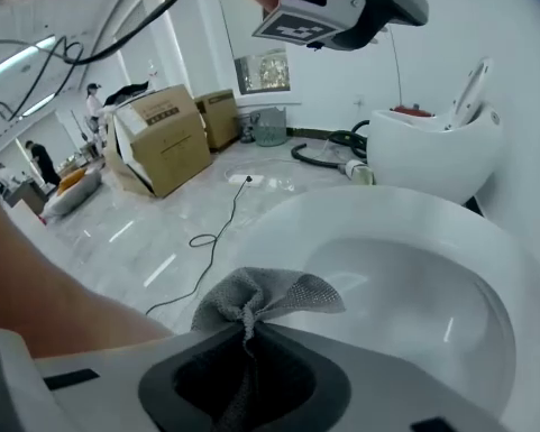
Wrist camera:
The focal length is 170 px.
Query: Please tell me the depth of the seat @ x=336, y=219 as seen from the camera. Give it in inches. Round it. Number only.
Result: 8
Query: Please tell me the depth of the point at x=212, y=228 as seen from the camera. Give it in inches. Round it. Number only.
Result: 33
Query: Please tell me the depth of the point at x=310, y=140 as seen from the camera. Give it in inches. Round it. Number only.
Result: 68
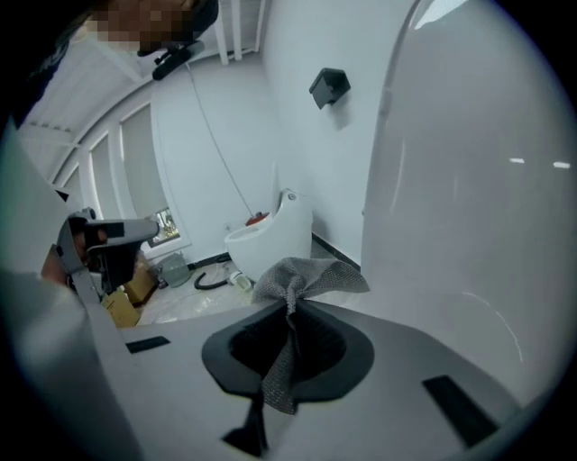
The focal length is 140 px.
Query: Please tell me the depth of the point at x=225, y=120 as seen from the camera. Give it in inches. Round it. Number only.
Result: 52
Query: Please tell me the depth of the point at x=320, y=219 as seen from the camera. Give it in inches. Round it. Number only.
Result: 49
Query: Please tell me the depth of the point at x=248, y=218 as seen from the camera. Give it in inches. Round it. Number only.
Result: 66
